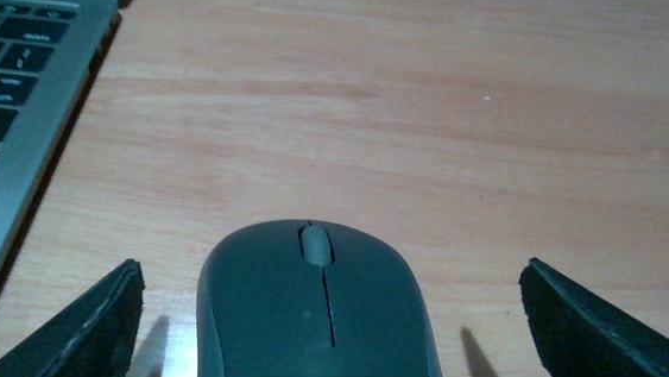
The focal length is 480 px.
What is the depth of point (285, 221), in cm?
13.4
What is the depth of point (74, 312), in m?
0.08
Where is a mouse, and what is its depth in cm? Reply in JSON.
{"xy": [316, 350], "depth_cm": 10.0}
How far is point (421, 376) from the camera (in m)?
0.10
